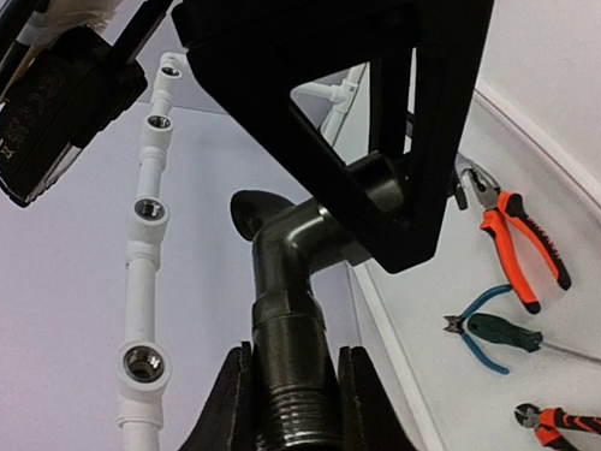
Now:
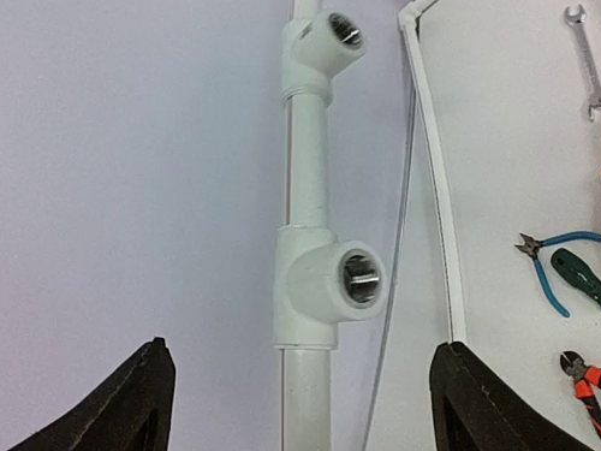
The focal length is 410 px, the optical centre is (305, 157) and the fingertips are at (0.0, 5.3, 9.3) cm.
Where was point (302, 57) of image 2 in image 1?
[130, 235]
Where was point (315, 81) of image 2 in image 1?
[141, 249]
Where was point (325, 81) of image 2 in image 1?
[150, 247]
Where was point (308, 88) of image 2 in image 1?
[137, 255]
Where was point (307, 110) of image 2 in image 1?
[137, 269]
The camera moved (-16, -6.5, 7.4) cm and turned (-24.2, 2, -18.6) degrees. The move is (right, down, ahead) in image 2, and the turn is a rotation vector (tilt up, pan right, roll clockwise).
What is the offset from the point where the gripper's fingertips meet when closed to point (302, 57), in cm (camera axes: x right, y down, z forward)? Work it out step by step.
Match in image 1: (130, 235)
Lens distortion: too large to triangulate
Depth ≈ 25.3 cm
Right of the camera = (x - centre x) × depth / focal length = (302 - 305) × 25.3 / 410 = -0.2 cm
Down from the camera = (y - centre y) × depth / focal length = (57 - 157) × 25.3 / 410 = -6.2 cm
From the fingertips = (right, down, depth) - fingertips = (-0.2, -6.2, 25.3) - (0.0, 5.3, 9.3) = (-0.2, -11.5, 16.0) cm
Between the fingers? no
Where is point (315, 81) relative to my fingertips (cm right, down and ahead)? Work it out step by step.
Match in image 1: (141, 249)
Lens distortion: too large to triangulate
Depth ≈ 24.8 cm
Right of the camera = (x - centre x) × depth / focal length = (315 - 305) × 24.8 / 410 = 0.6 cm
Down from the camera = (y - centre y) × depth / focal length = (81 - 157) × 24.8 / 410 = -4.6 cm
From the fingertips = (right, down, depth) - fingertips = (0.6, -4.6, 24.8) - (0.0, 5.3, 9.3) = (0.6, -9.9, 15.5) cm
Between the fingers? no
